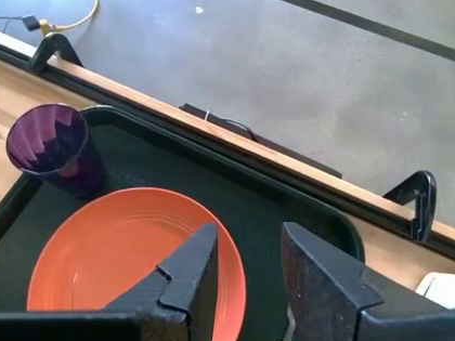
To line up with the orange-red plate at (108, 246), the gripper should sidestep left.
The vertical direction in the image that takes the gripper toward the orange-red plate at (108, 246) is down.
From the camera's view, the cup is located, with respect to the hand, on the left.
